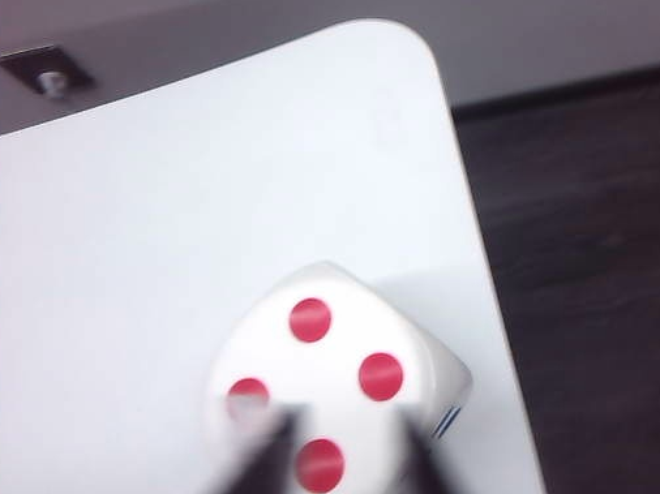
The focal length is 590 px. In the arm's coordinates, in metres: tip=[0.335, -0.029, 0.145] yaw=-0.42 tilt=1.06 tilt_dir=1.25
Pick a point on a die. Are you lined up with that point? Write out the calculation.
Die: pixel (324, 351)
Spot straight below the gripper: (462, 472)
Error right in the picture ≈ -0.042 m
Error up in the picture ≈ 0.035 m
Picture right, in the arm's axes = (cos(yaw), sin(yaw)) = (cos(-0.42), sin(-0.42)) = (0.913, -0.408)
Picture up, in the arm's axes = (-sin(yaw), cos(yaw)) = (0.408, 0.913)
Move = error right × picture right + error up × picture up = -0.042 × (0.913, -0.408) + 0.035 × (0.408, 0.913) = (-0.024, 0.049) m
Target = tip + move = (0.335, -0.029) + (-0.024, 0.049) = (0.311, 0.020) m
Length of the move = √((-0.024)² + 0.049²) = 0.055 m
Lined up (within 0.02 m)? 0.055 ≥ 0.02, so no
